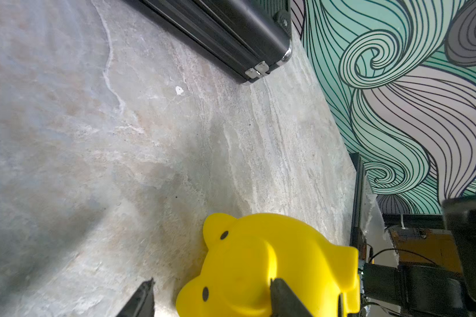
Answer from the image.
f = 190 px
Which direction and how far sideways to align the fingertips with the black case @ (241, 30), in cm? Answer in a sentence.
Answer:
I need to move sideways to line up with the black case @ (241, 30), and the move is 2.7 centimeters to the right.
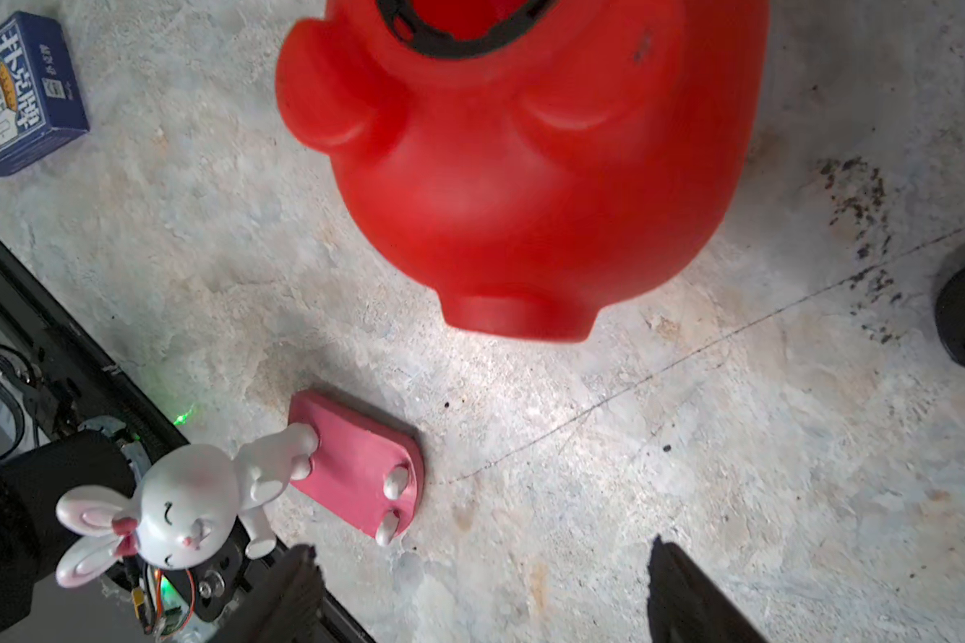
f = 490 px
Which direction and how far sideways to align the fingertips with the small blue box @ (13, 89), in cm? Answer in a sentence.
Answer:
I need to move sideways to line up with the small blue box @ (13, 89), and the move is 26.4 centimeters to the left.
